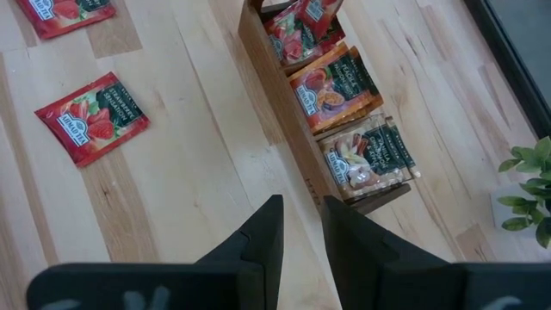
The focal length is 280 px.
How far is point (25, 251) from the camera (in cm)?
22.8
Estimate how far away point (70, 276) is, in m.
0.036
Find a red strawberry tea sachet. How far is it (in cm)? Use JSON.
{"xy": [95, 120], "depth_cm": 26.1}
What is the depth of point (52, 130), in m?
0.250
